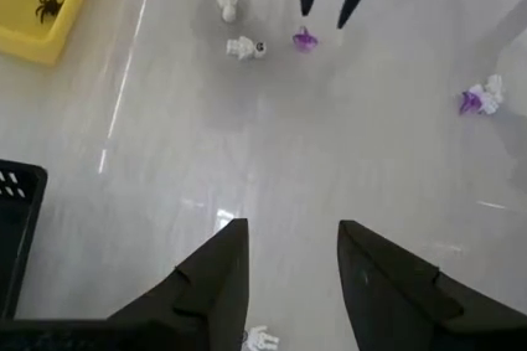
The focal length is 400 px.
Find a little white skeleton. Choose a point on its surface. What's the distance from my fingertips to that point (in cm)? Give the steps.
Where the fingertips would meet: at (296, 238), depth ≈ 11.0 cm
Little white skeleton: at (243, 47), depth ≈ 34.6 cm
Ahead = object depth − fingertip depth = 34.6 − 11.0 = 23.6 cm
Right of the fingertips ≈ -2.3 cm
Down from the fingertips ≈ -12.3 cm
Distance = √(ahead² + right² + down²) = √(23.6² + (-2.3)² + (-12.3)²) = 26.7 cm
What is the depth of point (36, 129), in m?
0.290
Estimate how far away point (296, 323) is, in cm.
30.8
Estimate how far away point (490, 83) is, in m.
0.430
